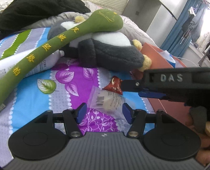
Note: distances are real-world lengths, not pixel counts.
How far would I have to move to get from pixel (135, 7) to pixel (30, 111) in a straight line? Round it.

227 centimeters

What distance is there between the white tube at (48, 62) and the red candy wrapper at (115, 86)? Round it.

17 centimeters

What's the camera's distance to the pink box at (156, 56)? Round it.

25 centimeters

